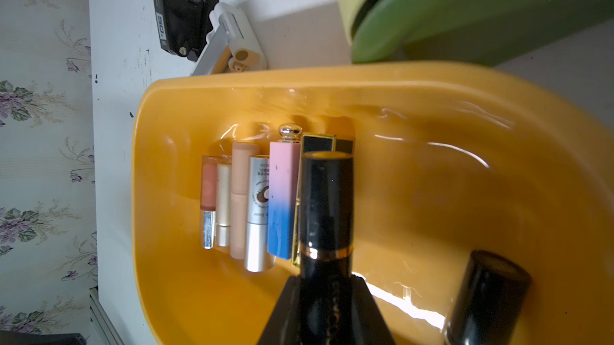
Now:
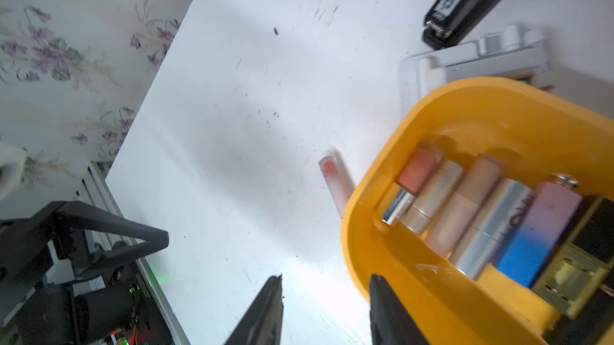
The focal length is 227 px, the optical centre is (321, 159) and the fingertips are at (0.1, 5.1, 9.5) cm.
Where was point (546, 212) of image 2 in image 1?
[275, 174]
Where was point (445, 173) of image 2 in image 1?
[220, 178]
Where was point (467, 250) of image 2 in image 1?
[249, 245]
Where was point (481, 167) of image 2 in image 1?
[235, 157]
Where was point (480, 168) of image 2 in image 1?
[235, 158]
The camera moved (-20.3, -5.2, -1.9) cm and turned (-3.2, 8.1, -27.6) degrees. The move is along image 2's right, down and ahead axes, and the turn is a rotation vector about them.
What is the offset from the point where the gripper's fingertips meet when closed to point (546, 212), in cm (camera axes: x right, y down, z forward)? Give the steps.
Same point in image 1: (275, 174)
Lens distortion: small
With the camera's turn undone = (275, 174) rotated by (3.2, -8.1, 27.6) degrees = (243, 130)
Disparity in x = 243 - 546 = -303 px
Pixels from centre = 243 - 321 = -78 px
Depth = (focal length * move right - pixels from centre * move ahead) / disparity = (227 * (-20.3) - (-78) * (-1.9)) / (-303) = (-4608.1 - 148.2) / (-303) = -4756.3 / (-303) = 15.7 cm
Right of the camera ≈ 15.6 cm
Down from the camera ≈ 3.5 cm
From the fingertips = (right, down, depth) - fingertips = (15.6, 3.5, 15.7) - (0.1, 5.1, 9.5) = (15.5, -1.6, 6.2) cm
Between the fingers? no
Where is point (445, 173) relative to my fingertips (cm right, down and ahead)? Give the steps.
Same point in image 1: (220, 178)
Lens distortion: small
With the camera's turn undone = (220, 178) rotated by (3.2, -8.1, 27.6) degrees = (186, 106)
Disparity in x = 186 - 445 = -259 px
Pixels from centre = 186 - 321 = -135 px
Depth = (focal length * move right - pixels from centre * move ahead) / disparity = (227 * (-20.3) - (-135) * (-1.9)) / (-259) = (-4608.1 - 256.5) / (-259) = -4864.6 / (-259) = 18.8 cm
Right of the camera = (x - centre x) * depth / focal length = (445 - 321) * 18.8 / 227 = 10.3 cm
Down from the camera = (y - centre y) * depth / focal length = (173 - 159) * 18.8 / 227 = 1.2 cm
From the fingertips = (right, down, depth) - fingertips = (10.3, 1.2, 18.8) - (0.1, 5.1, 9.5) = (10.2, -3.9, 9.3) cm
Between the fingers? no
